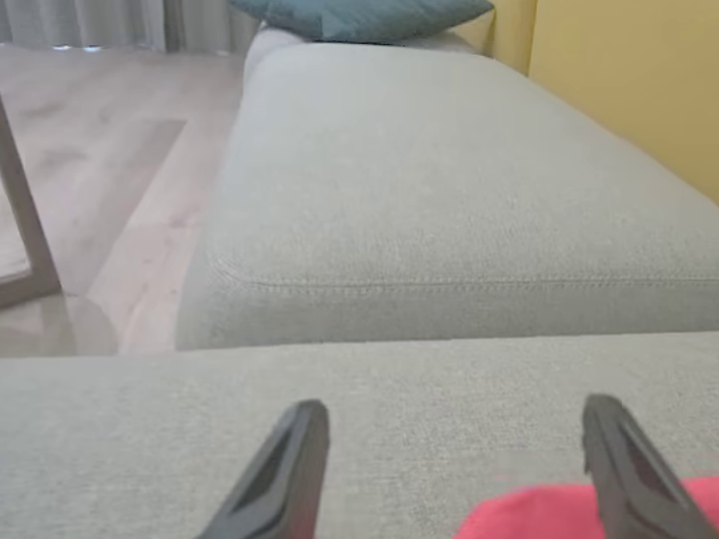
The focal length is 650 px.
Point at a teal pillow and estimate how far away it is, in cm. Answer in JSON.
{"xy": [336, 3], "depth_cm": 141.8}
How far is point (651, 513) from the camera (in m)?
0.080
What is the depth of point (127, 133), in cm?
194.0
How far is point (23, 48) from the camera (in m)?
3.006
